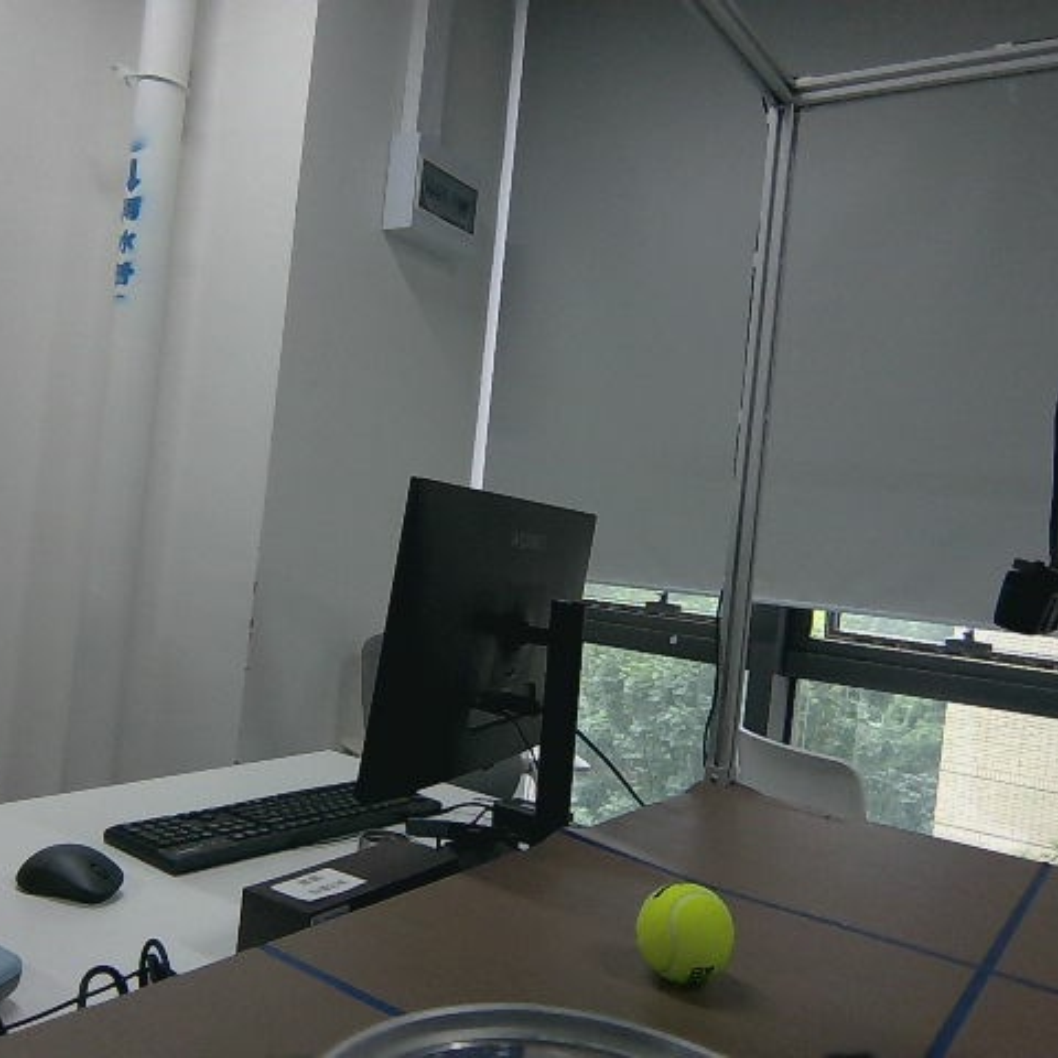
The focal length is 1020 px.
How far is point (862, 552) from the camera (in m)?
2.40
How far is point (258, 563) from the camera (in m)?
2.26
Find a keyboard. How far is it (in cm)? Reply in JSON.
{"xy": [181, 843], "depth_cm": 114.9}
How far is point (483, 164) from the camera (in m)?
2.87
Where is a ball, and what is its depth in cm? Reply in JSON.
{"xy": [682, 924], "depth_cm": 71.0}
